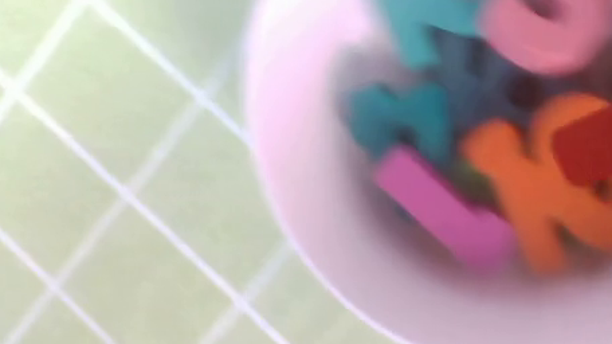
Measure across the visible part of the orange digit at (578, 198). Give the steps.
Real size: about 3.7 cm
Endpoints: (533, 123), (610, 251)
Size in the image = sqrt((610 - 533)^2 + (251 - 123)^2) = 149 px
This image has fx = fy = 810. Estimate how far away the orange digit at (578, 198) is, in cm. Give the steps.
Depth = focal length * real size / size in the image = 810 * 3.7 / 149 = 20.1 cm
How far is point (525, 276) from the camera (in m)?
0.208
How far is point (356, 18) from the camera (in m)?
0.229
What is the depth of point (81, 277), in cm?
25.9
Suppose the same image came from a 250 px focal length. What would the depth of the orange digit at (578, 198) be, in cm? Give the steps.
Depth = focal length * real size / size in the image = 250 * 3.7 / 149 = 6.2 cm
